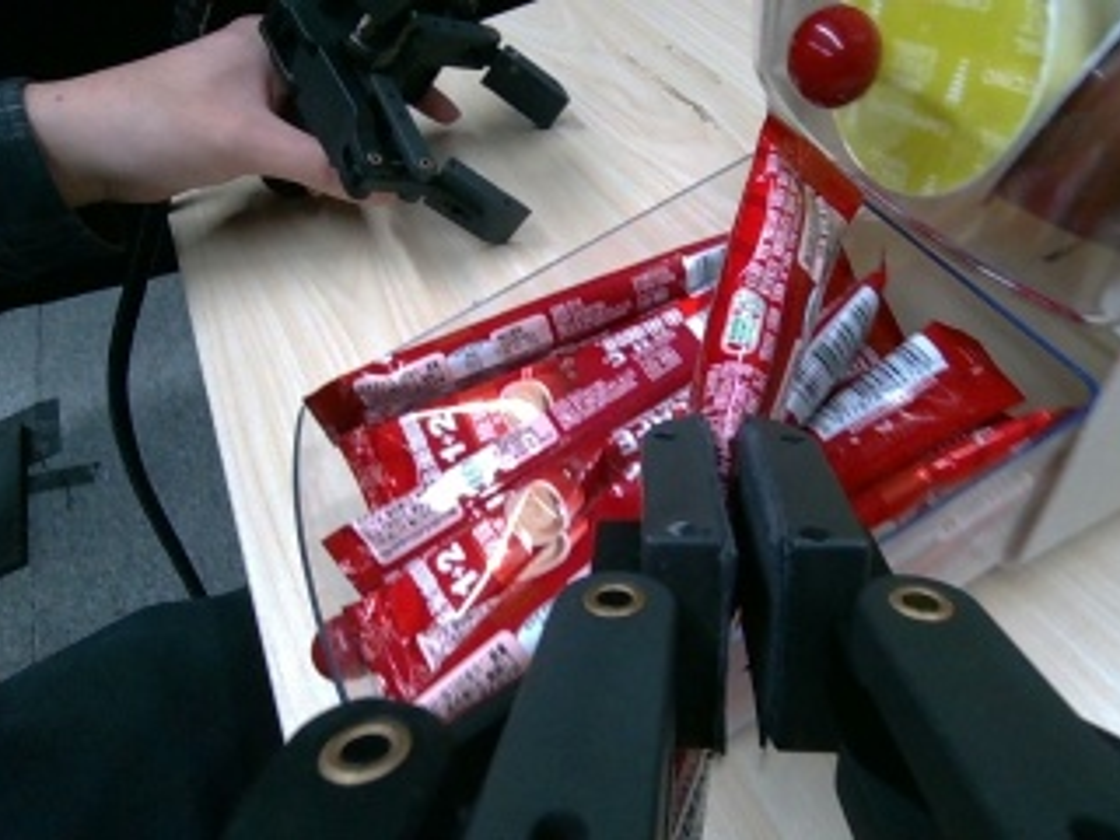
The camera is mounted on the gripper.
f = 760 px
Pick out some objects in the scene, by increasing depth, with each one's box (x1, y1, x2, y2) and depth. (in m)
1. red ball: [788, 4, 882, 108]; 0.135 m
2. yellow round lid: [833, 0, 1088, 196]; 0.143 m
3. clear plastic container: [294, 161, 1096, 700]; 0.188 m

